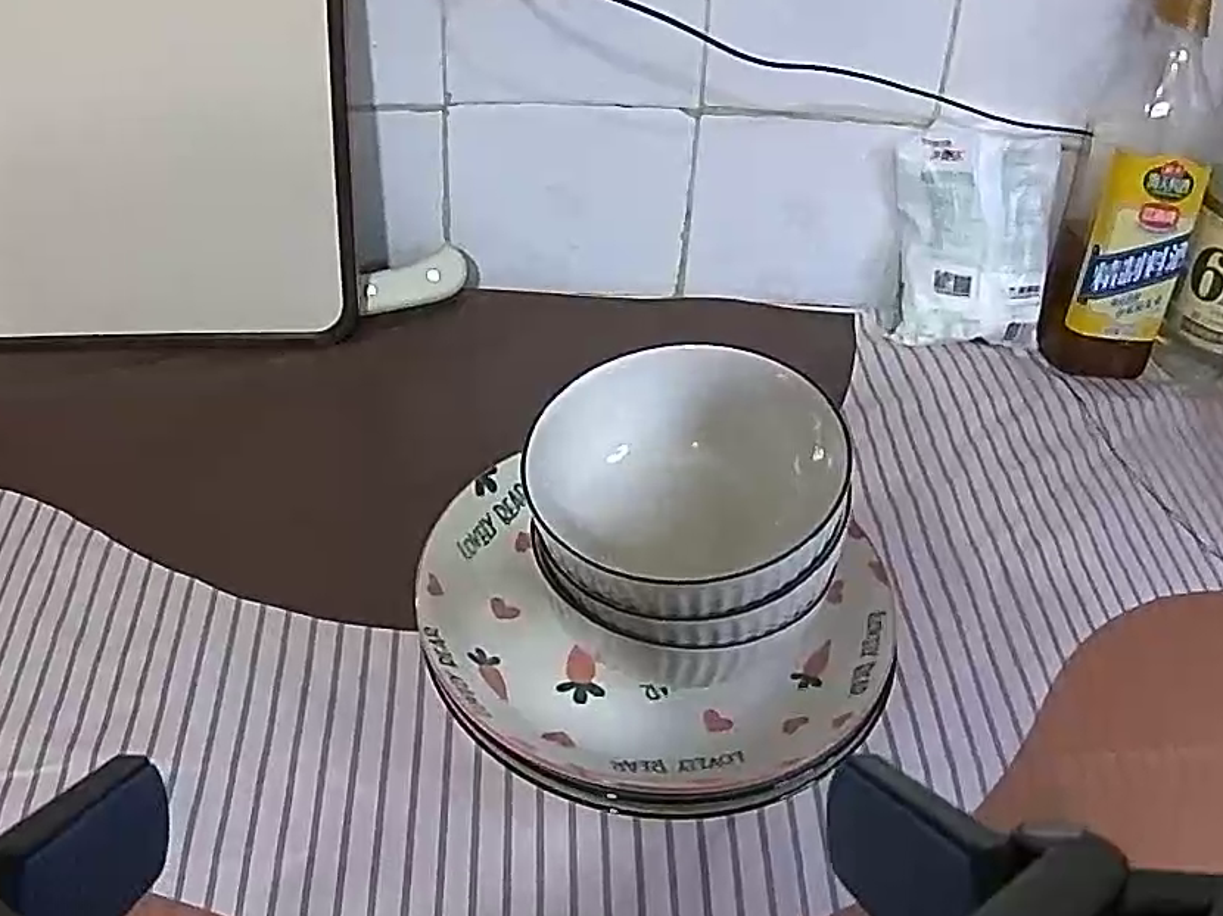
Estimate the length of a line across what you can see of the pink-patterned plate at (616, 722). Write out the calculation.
Real size ≈ 19.4 cm
Edges: (416, 602), (886, 695)
Size in pixels = √((886 − 416)² + (695 − 602)²) = 479 px
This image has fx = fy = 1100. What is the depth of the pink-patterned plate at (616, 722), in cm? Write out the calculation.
Distance = focal length × real size / size in pixels = 1100 × 19.4 / 479 = 44.6 cm
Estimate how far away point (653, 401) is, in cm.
42.7
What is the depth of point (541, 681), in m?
0.45
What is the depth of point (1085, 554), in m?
0.53
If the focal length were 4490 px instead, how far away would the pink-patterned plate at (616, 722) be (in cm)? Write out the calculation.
Distance = focal length × real size / size in pixels = 4490 × 19.4 / 479 = 181.8 cm
